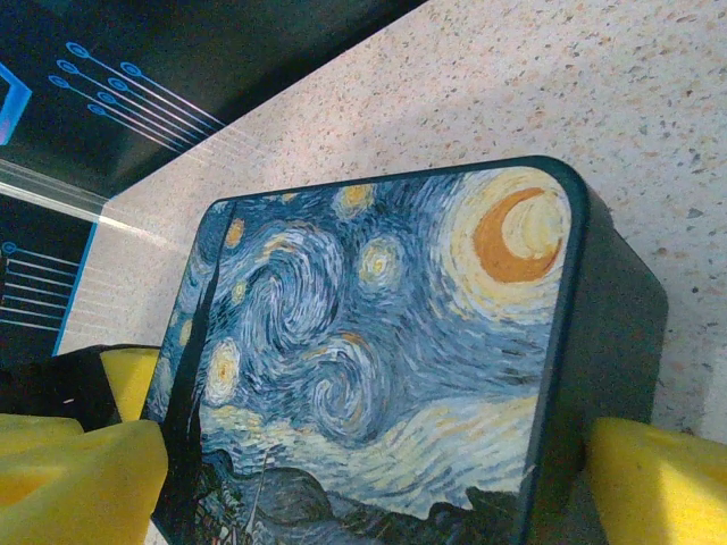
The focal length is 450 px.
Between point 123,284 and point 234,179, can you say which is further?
point 123,284

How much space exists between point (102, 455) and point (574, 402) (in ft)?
0.276

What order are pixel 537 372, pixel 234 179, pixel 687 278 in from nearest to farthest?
pixel 537 372, pixel 687 278, pixel 234 179

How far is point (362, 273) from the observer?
0.384ft

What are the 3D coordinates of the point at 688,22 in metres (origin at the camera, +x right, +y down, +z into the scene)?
(0.111, -0.088, 0.151)

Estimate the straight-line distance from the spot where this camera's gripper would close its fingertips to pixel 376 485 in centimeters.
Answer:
1.1

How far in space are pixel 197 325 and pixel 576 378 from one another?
5.69 inches

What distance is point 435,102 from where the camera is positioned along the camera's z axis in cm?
22.9

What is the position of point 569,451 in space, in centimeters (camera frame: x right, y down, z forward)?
(3.8, 3.3, 8.2)

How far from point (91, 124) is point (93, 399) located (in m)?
0.403

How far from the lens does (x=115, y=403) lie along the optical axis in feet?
0.734

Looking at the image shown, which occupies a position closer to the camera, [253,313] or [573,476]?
[573,476]

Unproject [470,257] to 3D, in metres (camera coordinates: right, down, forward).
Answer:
(0.022, -0.004, 0.095)

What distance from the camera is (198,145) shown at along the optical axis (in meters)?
0.467

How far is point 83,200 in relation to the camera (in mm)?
725

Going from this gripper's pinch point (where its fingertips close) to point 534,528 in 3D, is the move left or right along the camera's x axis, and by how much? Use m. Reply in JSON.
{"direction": "right", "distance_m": 0.027}

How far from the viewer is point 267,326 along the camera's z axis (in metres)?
0.143

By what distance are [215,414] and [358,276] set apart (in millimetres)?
76

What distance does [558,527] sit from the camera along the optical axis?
81 millimetres

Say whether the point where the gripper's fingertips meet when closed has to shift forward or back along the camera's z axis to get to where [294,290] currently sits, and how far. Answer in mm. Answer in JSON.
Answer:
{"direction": "forward", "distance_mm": 44}

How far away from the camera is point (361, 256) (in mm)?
119

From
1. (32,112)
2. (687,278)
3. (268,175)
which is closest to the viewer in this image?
(687,278)

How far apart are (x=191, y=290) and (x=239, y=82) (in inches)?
10.37

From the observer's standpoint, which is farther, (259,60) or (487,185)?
(259,60)

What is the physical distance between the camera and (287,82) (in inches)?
14.76

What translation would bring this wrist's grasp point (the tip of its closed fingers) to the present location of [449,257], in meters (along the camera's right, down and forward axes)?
(0.017, -0.039, 0.006)

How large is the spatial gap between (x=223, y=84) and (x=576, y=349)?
0.397 metres
